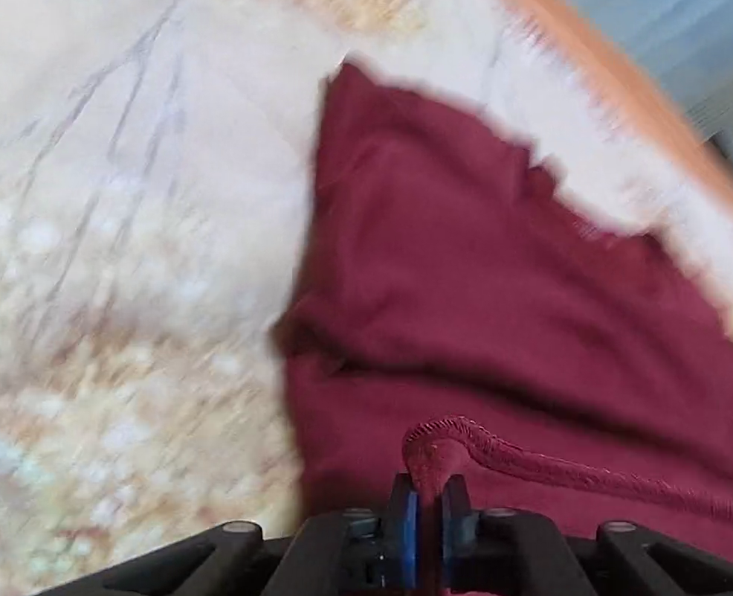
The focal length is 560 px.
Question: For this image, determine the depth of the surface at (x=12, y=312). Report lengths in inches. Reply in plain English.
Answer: Close to 5.5 in.

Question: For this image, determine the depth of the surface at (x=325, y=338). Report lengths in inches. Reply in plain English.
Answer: Close to 8.3 in.

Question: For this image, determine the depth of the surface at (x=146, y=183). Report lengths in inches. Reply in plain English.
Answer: Close to 7.5 in.

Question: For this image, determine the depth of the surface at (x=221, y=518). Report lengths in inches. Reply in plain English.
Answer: Close to 6.3 in.

